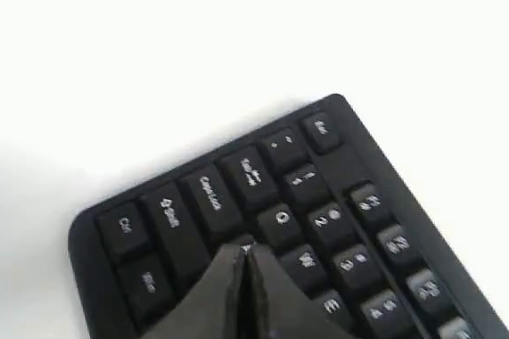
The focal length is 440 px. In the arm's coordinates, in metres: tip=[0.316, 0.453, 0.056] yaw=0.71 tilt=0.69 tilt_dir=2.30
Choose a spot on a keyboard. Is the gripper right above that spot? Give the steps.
Keyboard: pixel (306, 186)
Spot straight below the gripper: (241, 309)
Offset right in the picture ≈ 0.026 m
Offset up in the picture ≈ 0.049 m
Picture right, in the arm's axes = (cos(yaw), sin(yaw)) = (cos(0.71), sin(0.71)) = (0.758, 0.652)
Picture up, in the arm's axes = (-sin(yaw), cos(yaw)) = (-0.652, 0.758)
Move = offset right × picture right + offset up × picture up = 0.026 × (0.758, 0.652) + 0.049 × (-0.652, 0.758) = (-0.012, 0.054) m
Goal = tip + move = (0.316, 0.453) + (-0.012, 0.054) = (0.304, 0.507) m
Distance to move = √((-0.012)² + 0.054²) = 0.055 m
Lined up (within 0.02 m)? 0.055 ≥ 0.02, so no
